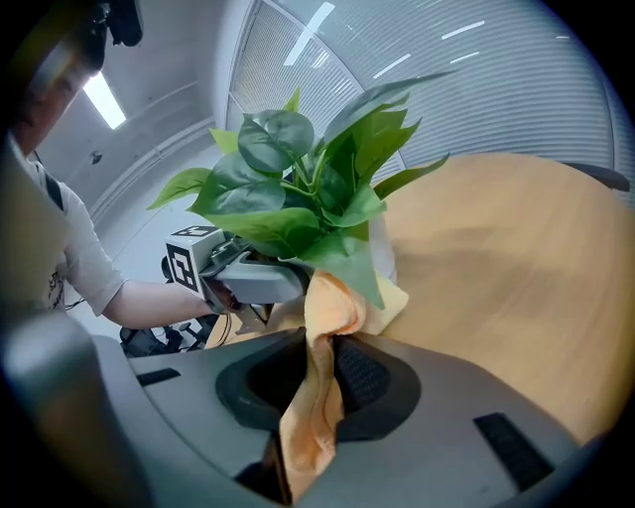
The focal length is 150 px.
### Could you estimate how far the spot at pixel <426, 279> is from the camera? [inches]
Estimated at 5.8 in.

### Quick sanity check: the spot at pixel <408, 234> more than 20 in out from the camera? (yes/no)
no

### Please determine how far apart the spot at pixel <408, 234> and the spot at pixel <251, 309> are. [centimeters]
About 25.2 cm apart.

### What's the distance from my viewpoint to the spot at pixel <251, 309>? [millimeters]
About 161 mm from the camera.

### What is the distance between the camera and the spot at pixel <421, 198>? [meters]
The spot at pixel <421, 198> sits about 0.291 m away.

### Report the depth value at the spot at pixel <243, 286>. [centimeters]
About 11.7 cm from the camera.

